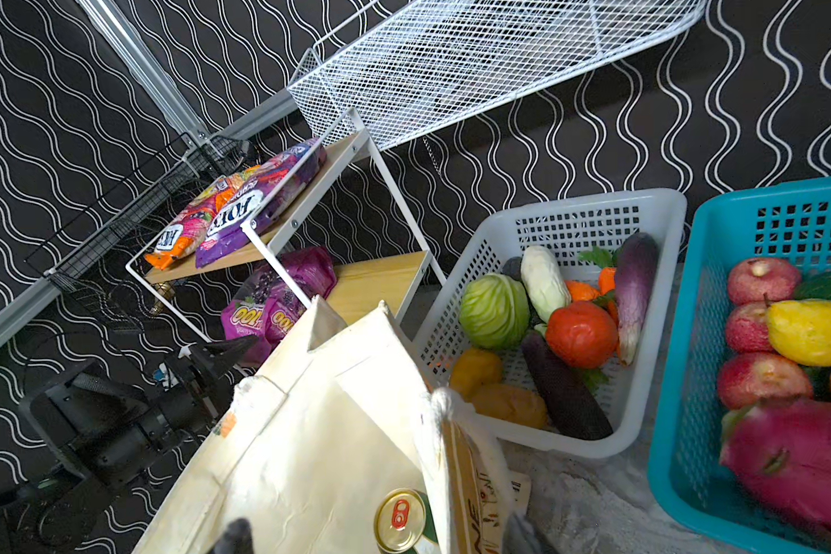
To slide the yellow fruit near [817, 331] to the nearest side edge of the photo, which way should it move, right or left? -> Right
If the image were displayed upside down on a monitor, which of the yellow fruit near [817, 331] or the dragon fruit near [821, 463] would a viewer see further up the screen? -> The dragon fruit
